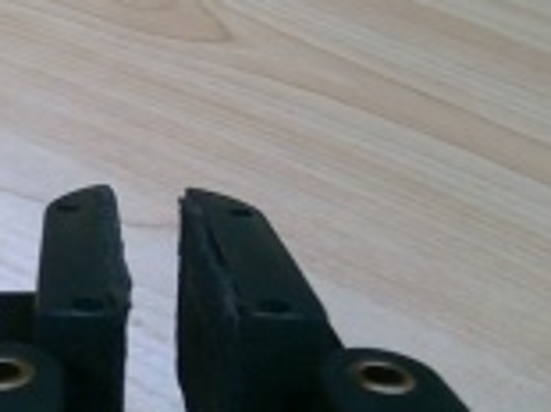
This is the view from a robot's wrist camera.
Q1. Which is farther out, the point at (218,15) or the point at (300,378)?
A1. That's the point at (218,15).

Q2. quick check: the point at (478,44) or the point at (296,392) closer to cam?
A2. I'd say the point at (296,392).

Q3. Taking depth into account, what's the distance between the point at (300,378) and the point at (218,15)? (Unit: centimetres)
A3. Around 17.1 cm, point to point.

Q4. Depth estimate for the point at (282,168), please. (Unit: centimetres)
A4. Close to 20.5 cm.

